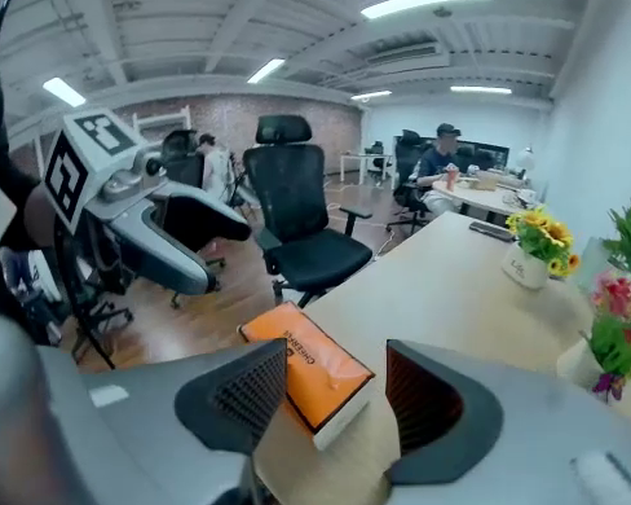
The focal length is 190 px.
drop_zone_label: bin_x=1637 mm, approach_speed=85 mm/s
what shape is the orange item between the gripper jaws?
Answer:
A rectangular box shape
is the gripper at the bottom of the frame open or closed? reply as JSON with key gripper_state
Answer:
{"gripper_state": "open"}
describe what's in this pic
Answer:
A wrist or hand-held camera view of gripper jaws around an orange box at the edge of a light table, with potted flowers, office chairs and people in the background of an office-like room.
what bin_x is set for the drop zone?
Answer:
The drop zone's bin_x is set to 1637 mm.
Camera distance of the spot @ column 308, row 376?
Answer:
179 mm from the camera.
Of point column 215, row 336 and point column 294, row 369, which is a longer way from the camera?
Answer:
That's point column 215, row 336.
